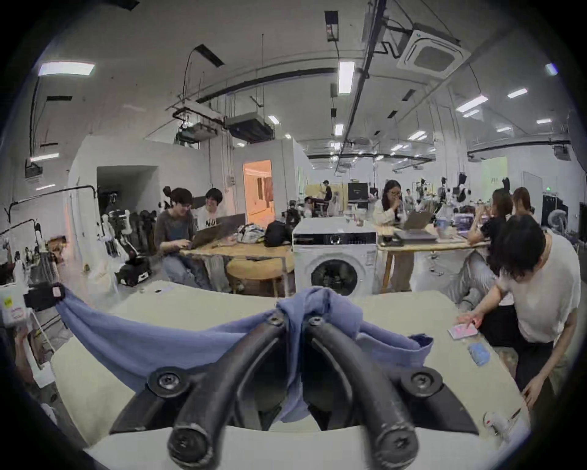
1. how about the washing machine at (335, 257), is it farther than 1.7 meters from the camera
No
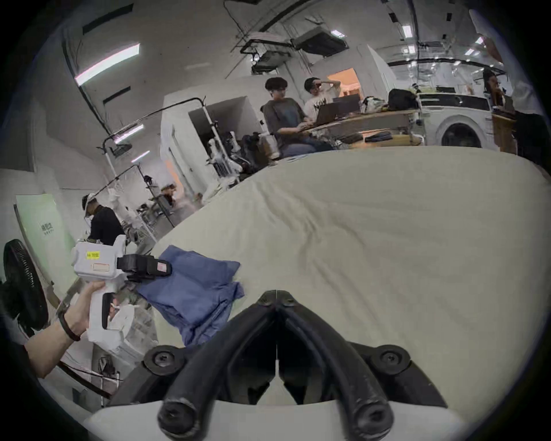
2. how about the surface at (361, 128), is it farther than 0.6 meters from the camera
Yes
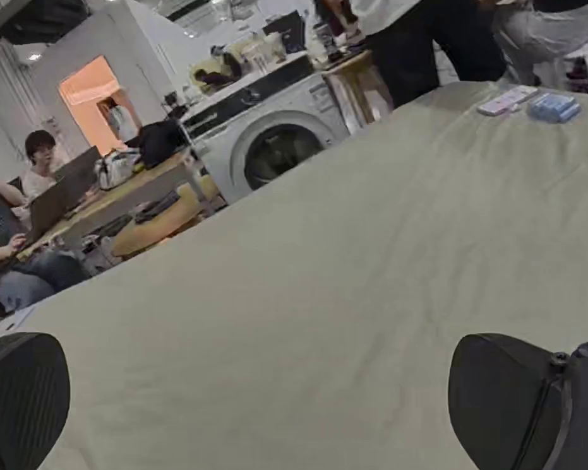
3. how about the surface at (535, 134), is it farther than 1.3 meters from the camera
No
